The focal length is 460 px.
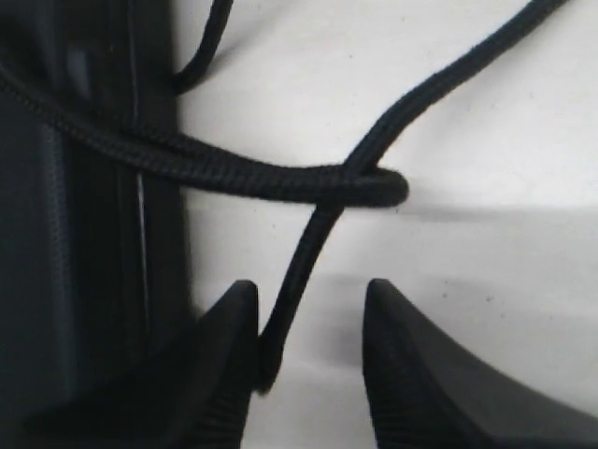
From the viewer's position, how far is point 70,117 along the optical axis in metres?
0.125

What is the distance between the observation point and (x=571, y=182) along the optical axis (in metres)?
0.138

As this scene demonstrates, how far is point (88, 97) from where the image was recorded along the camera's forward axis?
134mm

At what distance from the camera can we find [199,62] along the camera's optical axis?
18.3 cm

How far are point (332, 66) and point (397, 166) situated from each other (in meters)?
0.044

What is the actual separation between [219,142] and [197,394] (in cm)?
13.2

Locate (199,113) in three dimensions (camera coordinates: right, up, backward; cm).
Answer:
(-4.0, 3.8, -18.9)

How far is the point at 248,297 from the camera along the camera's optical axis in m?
0.104

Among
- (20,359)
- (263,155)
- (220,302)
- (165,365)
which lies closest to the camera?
(165,365)

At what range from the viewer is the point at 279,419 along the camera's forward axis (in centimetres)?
17.1

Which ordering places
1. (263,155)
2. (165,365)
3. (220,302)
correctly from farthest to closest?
1. (263,155)
2. (220,302)
3. (165,365)

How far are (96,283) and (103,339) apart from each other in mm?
16

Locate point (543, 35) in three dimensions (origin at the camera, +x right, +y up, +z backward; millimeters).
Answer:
(75, 52, -142)

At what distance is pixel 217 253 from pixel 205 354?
107 mm

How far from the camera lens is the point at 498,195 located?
0.145 meters

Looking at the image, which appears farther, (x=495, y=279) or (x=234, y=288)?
(x=495, y=279)

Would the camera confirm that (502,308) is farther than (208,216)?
No

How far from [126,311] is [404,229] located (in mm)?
93

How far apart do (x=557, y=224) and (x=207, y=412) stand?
0.120 meters

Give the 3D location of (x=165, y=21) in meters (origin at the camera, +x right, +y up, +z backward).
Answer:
(-0.052, 0.073, -0.182)

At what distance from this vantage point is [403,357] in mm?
82

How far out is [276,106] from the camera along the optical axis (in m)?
0.176

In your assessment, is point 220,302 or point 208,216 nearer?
point 220,302
